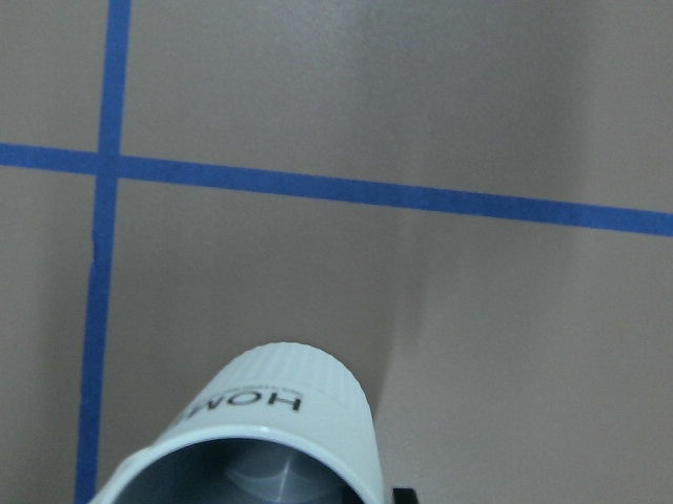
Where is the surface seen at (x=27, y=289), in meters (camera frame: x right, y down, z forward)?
(-0.142, 0.018, 0.223)

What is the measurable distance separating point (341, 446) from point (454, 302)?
0.346 feet

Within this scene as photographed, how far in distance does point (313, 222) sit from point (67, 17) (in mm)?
141

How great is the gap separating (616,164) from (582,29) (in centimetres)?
6.0

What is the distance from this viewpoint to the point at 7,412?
0.227m

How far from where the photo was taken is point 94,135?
0.217 m

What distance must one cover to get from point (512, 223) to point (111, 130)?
0.183m

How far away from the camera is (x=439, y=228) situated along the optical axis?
21.7 centimetres

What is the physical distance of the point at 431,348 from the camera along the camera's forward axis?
220 millimetres

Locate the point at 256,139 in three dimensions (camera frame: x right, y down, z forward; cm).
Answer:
(-3.6, -4.9, 21.6)

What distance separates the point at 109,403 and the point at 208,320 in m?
0.061

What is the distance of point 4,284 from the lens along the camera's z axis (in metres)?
0.223

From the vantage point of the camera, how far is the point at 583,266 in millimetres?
216

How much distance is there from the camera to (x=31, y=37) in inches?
8.45

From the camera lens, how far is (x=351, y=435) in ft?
0.472

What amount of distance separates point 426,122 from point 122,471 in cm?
17.3

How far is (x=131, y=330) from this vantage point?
0.223m

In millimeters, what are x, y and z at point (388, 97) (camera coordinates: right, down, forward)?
(22, -67, 213)
